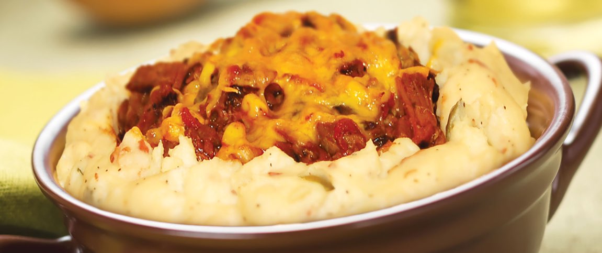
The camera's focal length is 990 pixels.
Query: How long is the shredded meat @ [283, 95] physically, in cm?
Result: 8.9 cm, roughly.
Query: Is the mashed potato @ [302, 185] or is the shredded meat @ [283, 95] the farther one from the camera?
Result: Probably the shredded meat.
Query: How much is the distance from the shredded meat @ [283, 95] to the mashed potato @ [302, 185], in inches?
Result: Somewhere around 1.7 in.
